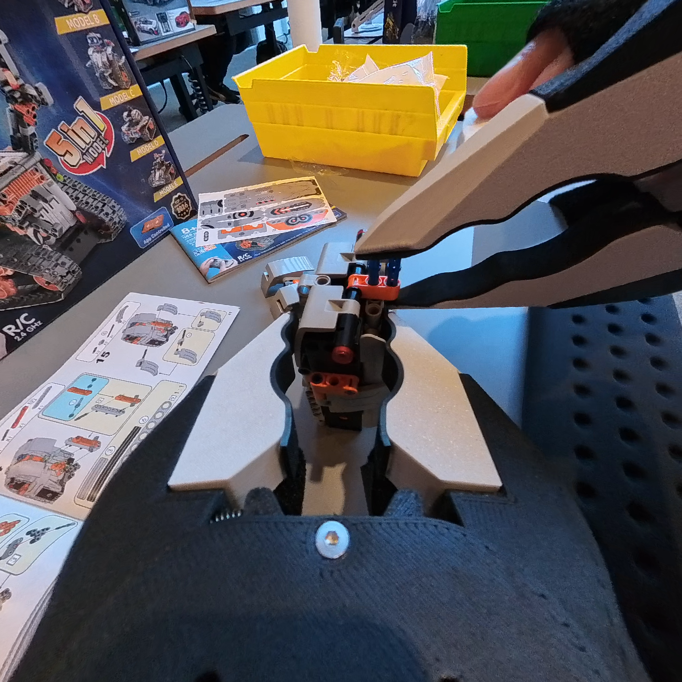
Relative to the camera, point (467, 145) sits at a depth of 85 millimeters.
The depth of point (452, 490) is 62 millimeters.
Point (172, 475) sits 65 millimeters from the camera.
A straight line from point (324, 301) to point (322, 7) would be 4665 millimeters long.
